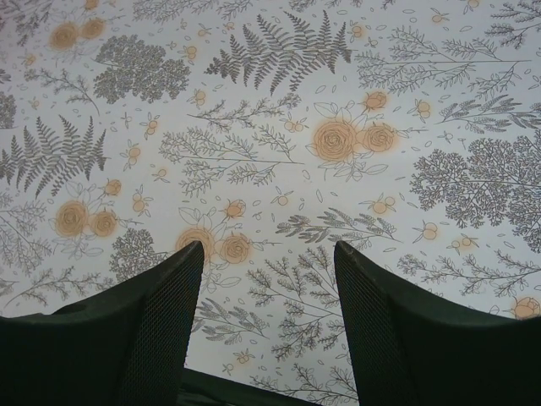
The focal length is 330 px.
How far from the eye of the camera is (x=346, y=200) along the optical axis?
0.308 meters

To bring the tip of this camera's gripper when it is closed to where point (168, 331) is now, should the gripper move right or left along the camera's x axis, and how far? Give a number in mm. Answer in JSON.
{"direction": "left", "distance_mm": 30}

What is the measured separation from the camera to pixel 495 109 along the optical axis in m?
0.300

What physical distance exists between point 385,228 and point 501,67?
0.620ft

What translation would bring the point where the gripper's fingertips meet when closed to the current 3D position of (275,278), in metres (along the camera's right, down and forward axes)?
(0.006, 0.047, 0.155)

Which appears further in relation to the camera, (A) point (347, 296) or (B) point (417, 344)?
(A) point (347, 296)

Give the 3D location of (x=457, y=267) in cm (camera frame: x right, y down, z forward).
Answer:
(15.8, 5.2, 27.9)

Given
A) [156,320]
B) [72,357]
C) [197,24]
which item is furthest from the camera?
[197,24]

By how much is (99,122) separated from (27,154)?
0.097 m

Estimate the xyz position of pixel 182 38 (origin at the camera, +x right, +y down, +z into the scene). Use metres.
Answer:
(-0.102, -0.194, 0.379)

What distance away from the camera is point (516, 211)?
0.918 feet

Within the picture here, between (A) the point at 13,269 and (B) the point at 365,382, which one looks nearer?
(B) the point at 365,382

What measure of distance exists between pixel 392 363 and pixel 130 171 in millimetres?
338

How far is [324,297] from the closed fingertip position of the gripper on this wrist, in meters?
0.164

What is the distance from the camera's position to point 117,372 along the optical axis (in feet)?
0.226

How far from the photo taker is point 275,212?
0.317 meters

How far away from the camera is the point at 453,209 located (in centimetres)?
28.9

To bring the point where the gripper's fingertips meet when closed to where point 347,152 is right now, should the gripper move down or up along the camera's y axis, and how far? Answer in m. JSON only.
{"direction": "up", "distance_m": 0.071}

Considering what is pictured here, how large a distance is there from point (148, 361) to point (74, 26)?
474 mm

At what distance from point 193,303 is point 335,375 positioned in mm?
198

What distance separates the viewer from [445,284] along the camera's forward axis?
278 mm

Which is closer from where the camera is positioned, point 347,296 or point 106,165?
point 347,296

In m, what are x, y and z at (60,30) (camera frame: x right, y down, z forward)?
(-0.267, -0.224, 0.416)

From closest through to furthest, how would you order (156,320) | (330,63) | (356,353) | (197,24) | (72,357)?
1. (72,357)
2. (156,320)
3. (356,353)
4. (330,63)
5. (197,24)

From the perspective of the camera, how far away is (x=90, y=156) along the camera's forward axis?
36.8 cm

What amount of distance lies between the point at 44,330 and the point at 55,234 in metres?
0.368

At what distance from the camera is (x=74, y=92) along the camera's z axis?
39.1 centimetres
